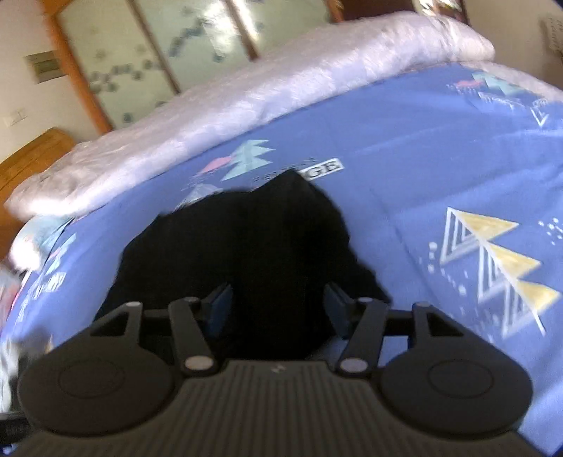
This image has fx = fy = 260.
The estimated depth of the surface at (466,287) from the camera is 6.4 inches.
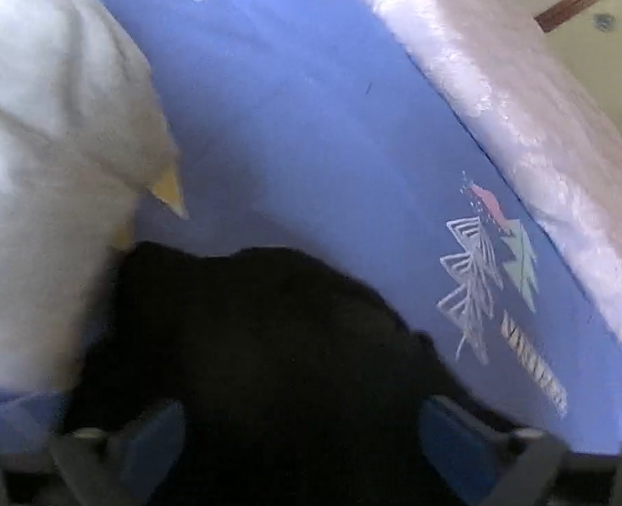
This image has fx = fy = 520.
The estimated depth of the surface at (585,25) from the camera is 65.0 inches.
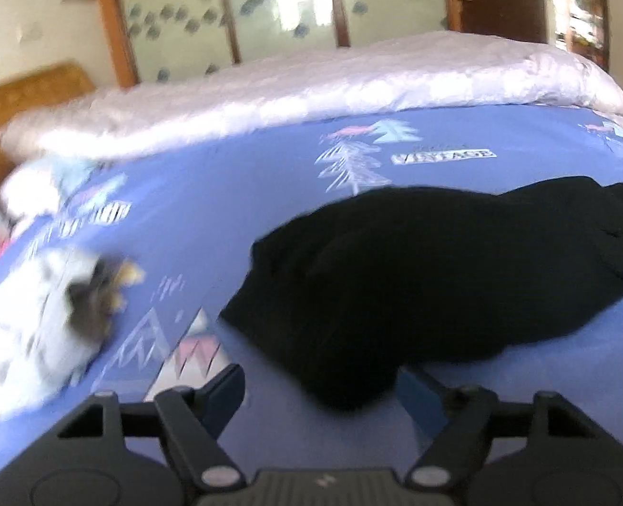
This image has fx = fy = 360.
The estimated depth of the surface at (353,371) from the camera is 7.9 inches.
